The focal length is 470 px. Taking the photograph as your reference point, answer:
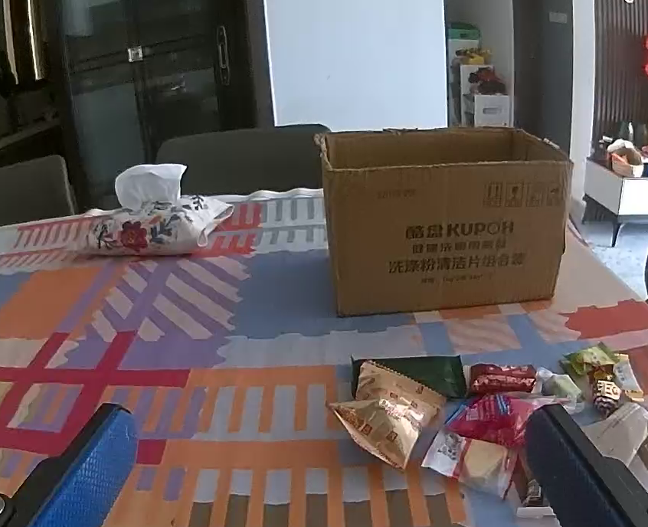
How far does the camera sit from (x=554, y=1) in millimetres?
2532

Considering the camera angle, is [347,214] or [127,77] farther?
[127,77]

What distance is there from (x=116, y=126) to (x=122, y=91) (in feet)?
0.442

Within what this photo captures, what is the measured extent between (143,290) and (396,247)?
30.4 centimetres

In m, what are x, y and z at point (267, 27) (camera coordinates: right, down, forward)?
(-0.184, -0.765, 1.383)

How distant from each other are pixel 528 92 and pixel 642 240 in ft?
5.161

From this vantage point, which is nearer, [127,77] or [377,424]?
[377,424]

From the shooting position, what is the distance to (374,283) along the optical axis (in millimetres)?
431

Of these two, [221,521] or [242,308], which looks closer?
[221,521]

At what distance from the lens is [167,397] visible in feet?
1.179

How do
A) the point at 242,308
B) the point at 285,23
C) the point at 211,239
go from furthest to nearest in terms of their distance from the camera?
1. the point at 285,23
2. the point at 211,239
3. the point at 242,308

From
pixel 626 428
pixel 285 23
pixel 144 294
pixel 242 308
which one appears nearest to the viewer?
pixel 626 428

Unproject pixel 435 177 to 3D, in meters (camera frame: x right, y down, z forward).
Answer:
(0.093, -0.072, 0.381)

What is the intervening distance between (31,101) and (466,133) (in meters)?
3.409

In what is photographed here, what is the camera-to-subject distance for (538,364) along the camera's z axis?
1.173ft

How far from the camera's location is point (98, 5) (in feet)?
4.590

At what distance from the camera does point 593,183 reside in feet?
7.412

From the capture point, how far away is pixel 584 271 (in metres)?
0.492

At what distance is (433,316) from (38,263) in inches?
22.93

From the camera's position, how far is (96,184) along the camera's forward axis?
170.8 cm

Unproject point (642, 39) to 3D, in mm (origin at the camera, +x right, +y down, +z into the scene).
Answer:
(1770, -1267, 1971)

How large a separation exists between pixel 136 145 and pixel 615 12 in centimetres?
248.4

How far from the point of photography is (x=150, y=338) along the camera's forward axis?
438 mm
